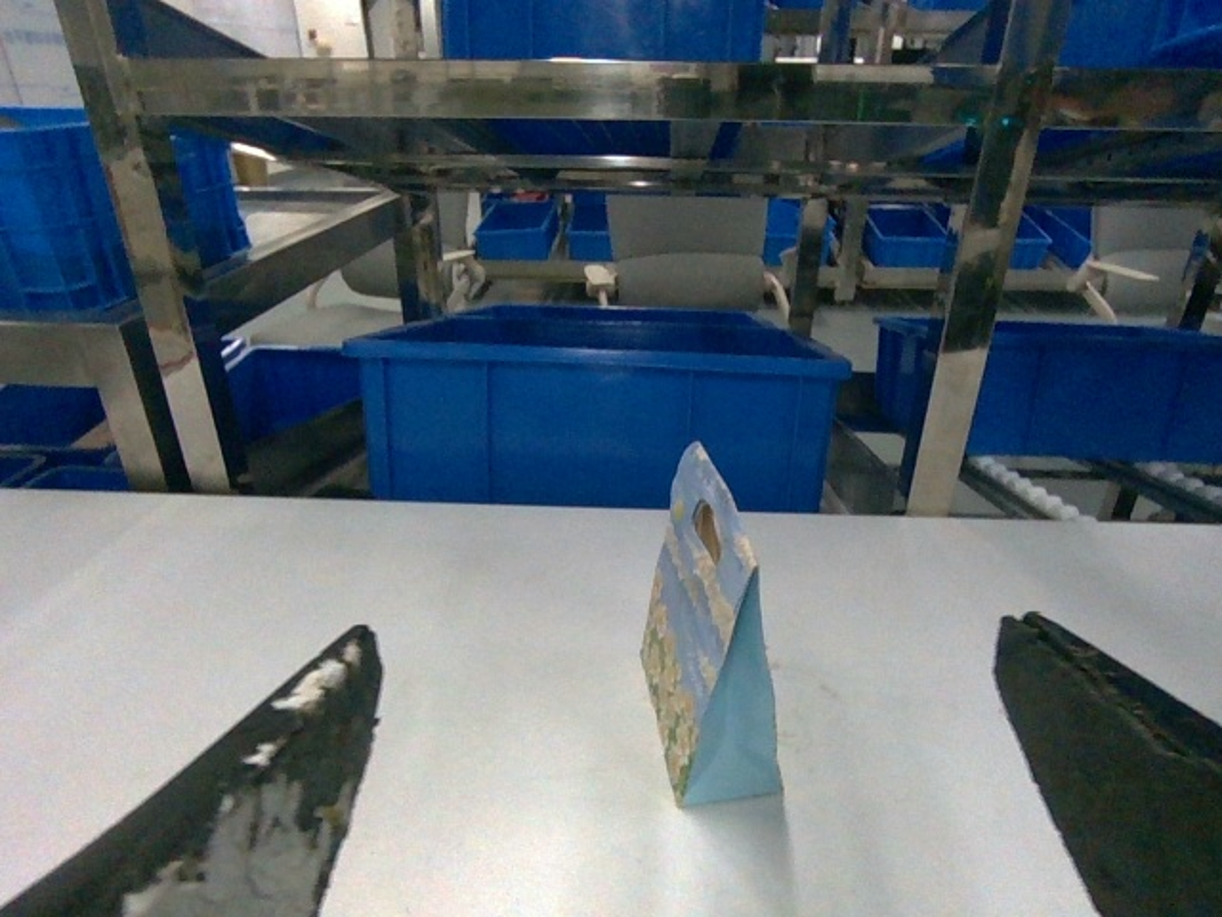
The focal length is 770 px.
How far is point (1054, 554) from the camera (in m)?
0.627
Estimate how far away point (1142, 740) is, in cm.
7.8
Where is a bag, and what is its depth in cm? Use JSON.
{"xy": [701, 650], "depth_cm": 38.8}
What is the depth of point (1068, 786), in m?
0.090
